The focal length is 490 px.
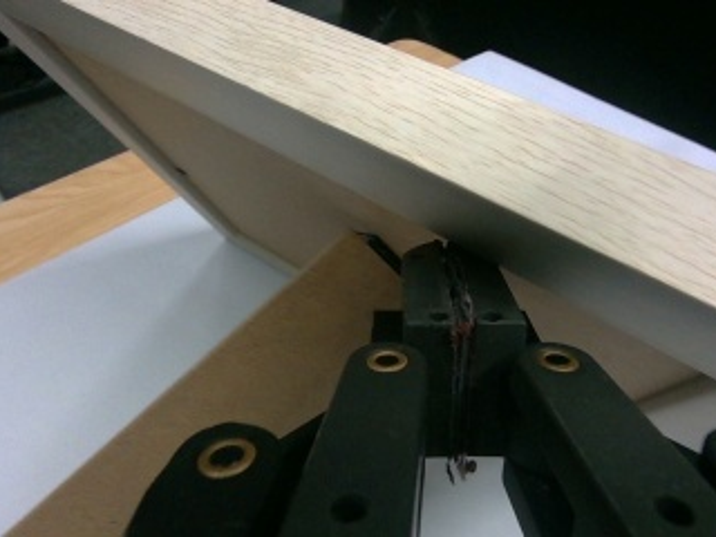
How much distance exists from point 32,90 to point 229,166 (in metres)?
1.69

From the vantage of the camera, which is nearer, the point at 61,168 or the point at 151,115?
the point at 151,115

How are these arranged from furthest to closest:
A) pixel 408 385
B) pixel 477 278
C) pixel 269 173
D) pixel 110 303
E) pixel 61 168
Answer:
1. pixel 61 168
2. pixel 110 303
3. pixel 269 173
4. pixel 477 278
5. pixel 408 385

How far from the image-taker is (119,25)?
129 millimetres

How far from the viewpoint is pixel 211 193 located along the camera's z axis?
26.2 centimetres

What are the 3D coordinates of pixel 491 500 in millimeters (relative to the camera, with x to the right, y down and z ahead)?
(60, 104, 213)

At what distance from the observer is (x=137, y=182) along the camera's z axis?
37.9cm

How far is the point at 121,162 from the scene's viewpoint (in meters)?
0.39

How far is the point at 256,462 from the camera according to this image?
0.06m

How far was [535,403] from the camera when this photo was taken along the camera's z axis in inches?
2.53

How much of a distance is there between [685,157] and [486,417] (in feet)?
1.30

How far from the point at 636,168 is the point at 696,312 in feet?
0.10

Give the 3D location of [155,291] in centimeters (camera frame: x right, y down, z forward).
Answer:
(-11.6, 1.4, 28.8)

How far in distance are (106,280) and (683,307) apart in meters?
0.29

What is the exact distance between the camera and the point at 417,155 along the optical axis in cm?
9.9

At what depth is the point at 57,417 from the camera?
0.24 meters

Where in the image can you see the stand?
[260, 359]

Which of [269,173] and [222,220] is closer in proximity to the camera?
[269,173]
